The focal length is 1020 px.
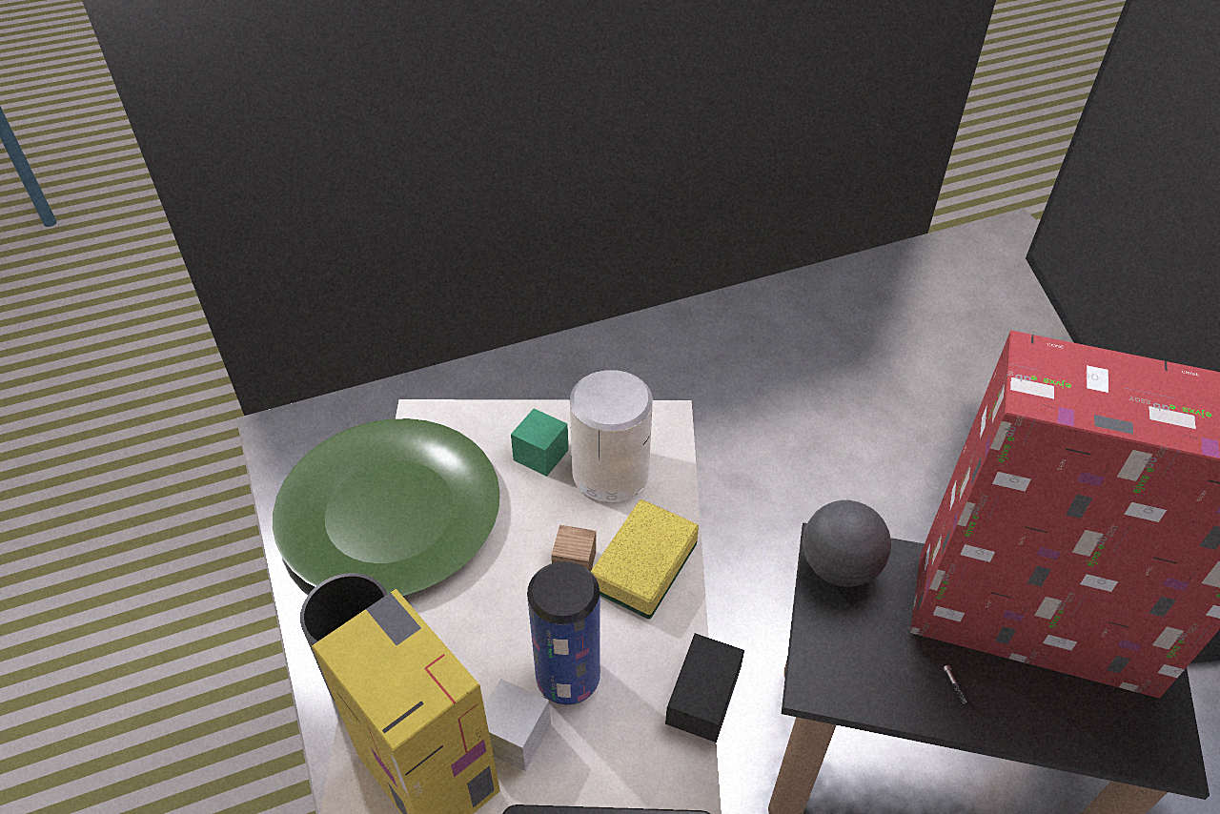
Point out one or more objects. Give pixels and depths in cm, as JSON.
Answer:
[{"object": "block", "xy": [517, 722], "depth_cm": 77.0}]

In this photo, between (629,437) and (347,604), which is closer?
(347,604)

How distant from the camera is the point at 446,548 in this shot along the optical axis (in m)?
0.915

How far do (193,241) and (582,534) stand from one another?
0.524 meters

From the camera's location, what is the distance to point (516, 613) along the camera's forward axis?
88.2 cm

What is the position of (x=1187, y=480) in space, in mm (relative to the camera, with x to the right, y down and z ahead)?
(282, 36, 499)

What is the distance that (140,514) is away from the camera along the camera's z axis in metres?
1.769

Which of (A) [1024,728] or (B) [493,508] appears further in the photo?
(B) [493,508]

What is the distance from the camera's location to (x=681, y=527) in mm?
908

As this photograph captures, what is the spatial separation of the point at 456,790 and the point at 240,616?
3.404 feet

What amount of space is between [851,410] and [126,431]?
1.431 m

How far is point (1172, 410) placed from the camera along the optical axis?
50.5 cm

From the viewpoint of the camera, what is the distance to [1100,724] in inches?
24.35

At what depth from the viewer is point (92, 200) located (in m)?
2.377

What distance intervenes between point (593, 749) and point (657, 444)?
319mm

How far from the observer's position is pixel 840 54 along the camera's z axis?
120.8 cm

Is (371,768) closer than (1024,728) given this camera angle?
No

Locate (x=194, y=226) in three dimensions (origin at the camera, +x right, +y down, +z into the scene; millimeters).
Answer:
(-427, -186, 1049)
